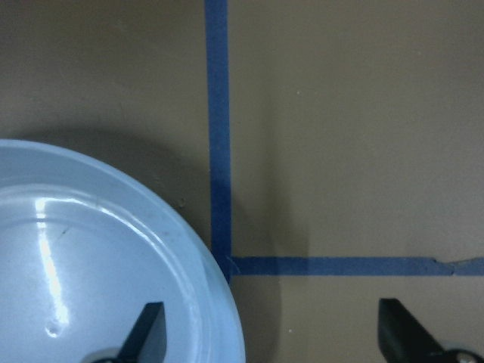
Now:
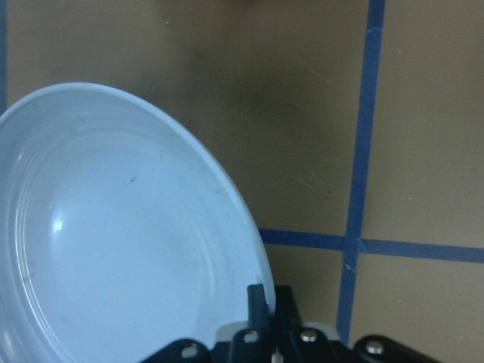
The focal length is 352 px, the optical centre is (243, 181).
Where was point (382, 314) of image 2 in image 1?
[271, 348]
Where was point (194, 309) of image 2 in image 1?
out of view
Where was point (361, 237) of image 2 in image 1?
[231, 255]
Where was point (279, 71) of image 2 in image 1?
[93, 42]
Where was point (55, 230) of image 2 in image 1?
out of view
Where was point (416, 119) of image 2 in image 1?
[287, 93]
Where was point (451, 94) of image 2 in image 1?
[332, 54]
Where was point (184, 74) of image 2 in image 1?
out of view
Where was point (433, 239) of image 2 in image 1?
[327, 250]
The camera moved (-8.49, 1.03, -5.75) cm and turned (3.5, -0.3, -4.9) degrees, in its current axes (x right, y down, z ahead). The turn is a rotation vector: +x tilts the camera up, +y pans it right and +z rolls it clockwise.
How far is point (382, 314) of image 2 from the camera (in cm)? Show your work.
Same point in image 1: (271, 348)
Lens distortion: small
With the camera's turn undone = (271, 348) rotated by (-3.5, 0.3, 4.9) degrees = (258, 377)
Disparity in x = 258 - 382 = -124 px
Pixels from centre = 258 - 243 = 15 px
Depth = (focal length * move right - pixels from centre * move ahead) / disparity = (352 * (-8.49) - 15 * (-5.75)) / (-124) = (-2988.48 - (-86.25)) / (-124) = -2902.23 / (-124) = 23.4 cm
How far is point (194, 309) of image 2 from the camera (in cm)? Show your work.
Same point in image 1: out of view, so can't triangulate
Estimated depth: about 19.4 cm
